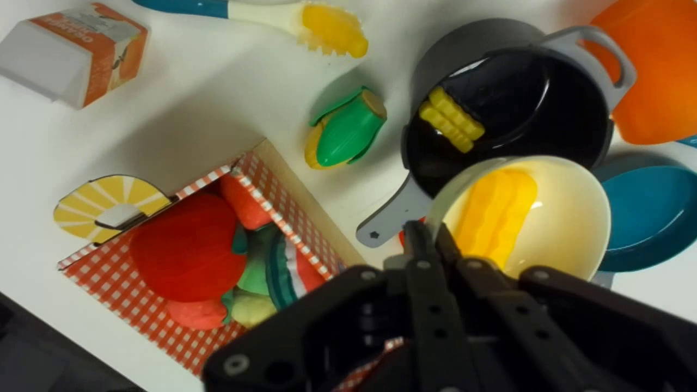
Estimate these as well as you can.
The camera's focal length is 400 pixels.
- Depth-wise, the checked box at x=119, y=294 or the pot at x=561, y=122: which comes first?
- Looks like the pot.
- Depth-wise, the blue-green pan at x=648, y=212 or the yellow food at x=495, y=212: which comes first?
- Looks like the yellow food.
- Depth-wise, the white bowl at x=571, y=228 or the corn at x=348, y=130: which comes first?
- Looks like the white bowl.
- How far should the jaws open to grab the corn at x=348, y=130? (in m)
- Looks like 0.042 metres.
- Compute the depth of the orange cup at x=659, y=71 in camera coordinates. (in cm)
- It's roughly 23.3 centimetres from the lens.
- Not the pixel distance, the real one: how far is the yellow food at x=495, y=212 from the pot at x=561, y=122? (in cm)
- They're about 14.0 centimetres apart.
